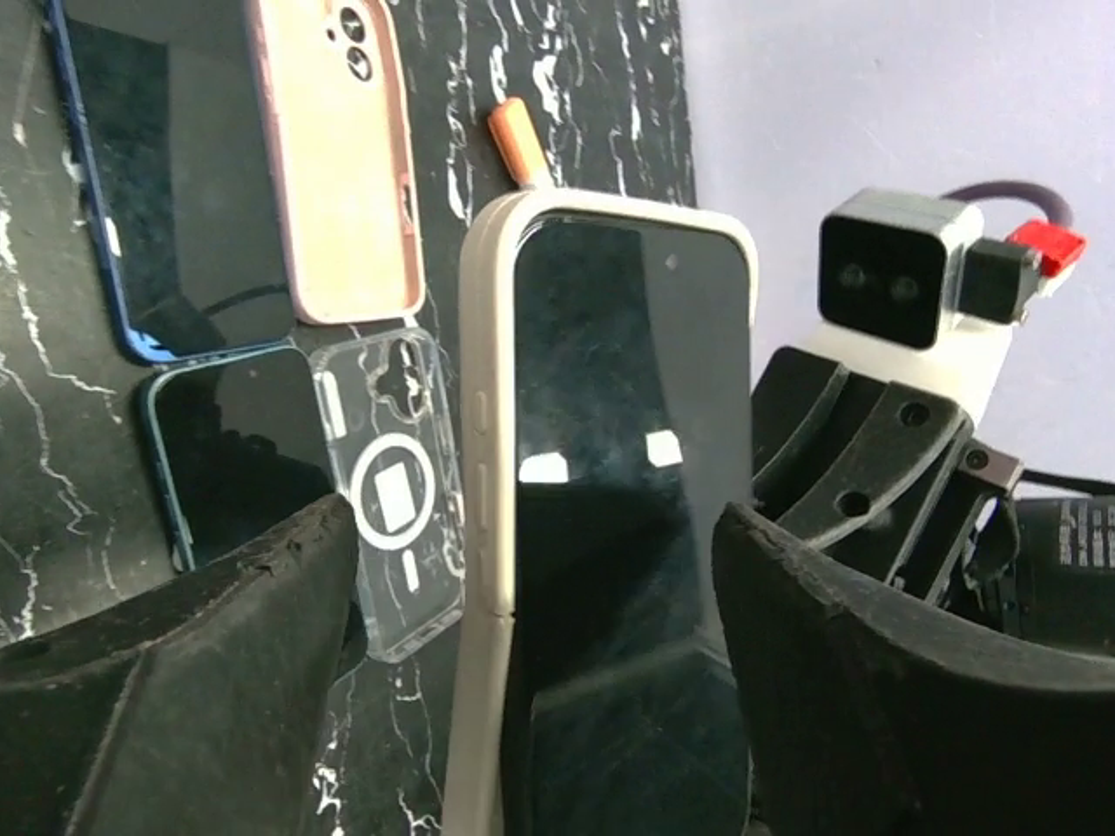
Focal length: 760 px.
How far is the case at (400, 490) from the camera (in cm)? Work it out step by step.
Real size ≈ 15.4 cm
Edge pixels: (370, 337), (430, 639)
Apparent size = √((430 - 370)² + (639 - 337)²) = 308 px
Distance = focal length × real size / apparent size = 760 × 15.4 / 308 = 38.0 cm
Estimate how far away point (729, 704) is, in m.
0.16
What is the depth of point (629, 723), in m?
0.14
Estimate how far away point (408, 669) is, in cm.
37.4
